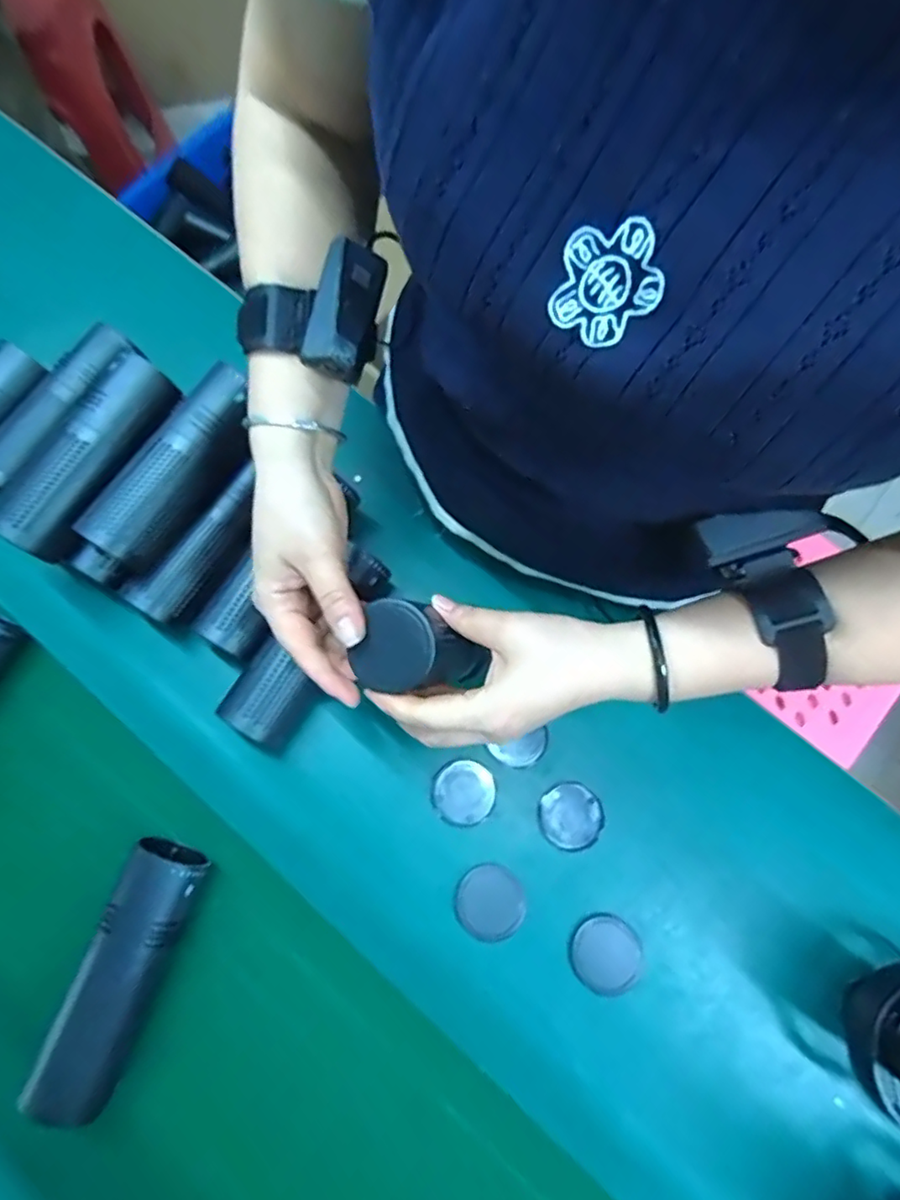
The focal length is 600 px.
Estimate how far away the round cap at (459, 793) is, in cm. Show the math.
Opposite edges: (462, 759), (462, 827)
True size ~ 5.3 cm
Size in the image = 827 - 759 = 68 px
Depth = focal length * true size / size in the image = 600 * 5.3 / 68 = 46.8 cm
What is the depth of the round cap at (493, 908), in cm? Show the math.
Opposite edges: (489, 863), (489, 942)
True size ~ 5.8 cm
Size in the image = 942 - 863 = 79 px
Depth = focal length * true size / size in the image = 600 * 5.8 / 79 = 44.1 cm
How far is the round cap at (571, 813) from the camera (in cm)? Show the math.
Opposite edges: (571, 781), (571, 852)
True size ~ 5.5 cm
Size in the image = 852 - 781 = 71 px
Depth = focal length * true size / size in the image = 600 * 5.5 / 71 = 46.5 cm
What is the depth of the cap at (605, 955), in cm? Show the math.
Opposite edges: (605, 913), (605, 996)
True size ~ 6.1 cm
Size in the image = 996 - 913 = 83 px
Depth = focal length * true size / size in the image = 600 * 6.1 / 83 = 44.1 cm
